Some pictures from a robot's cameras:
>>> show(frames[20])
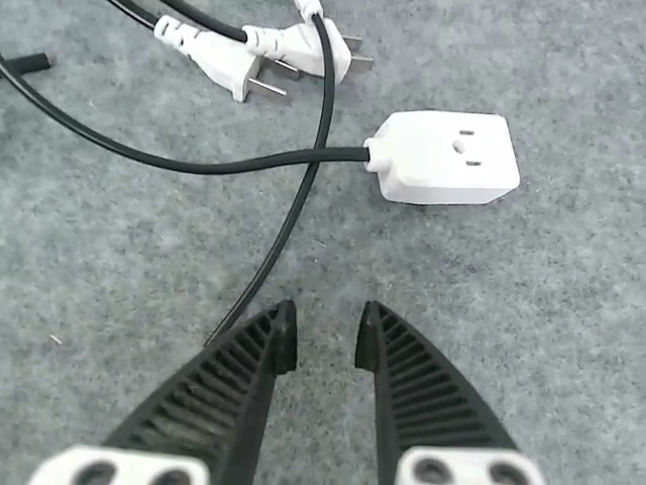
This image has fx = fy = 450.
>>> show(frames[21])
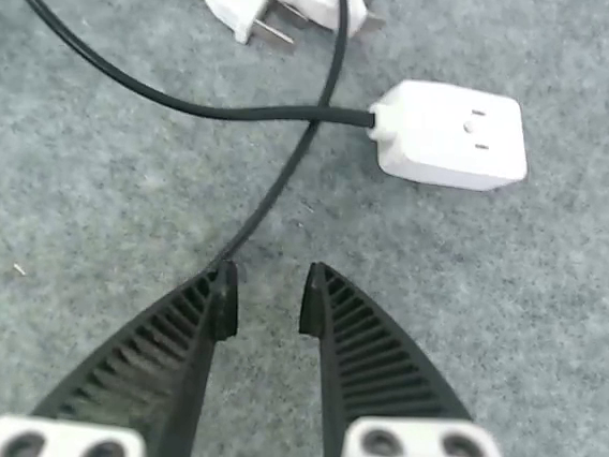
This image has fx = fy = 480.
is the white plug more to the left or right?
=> right
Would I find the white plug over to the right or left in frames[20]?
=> right
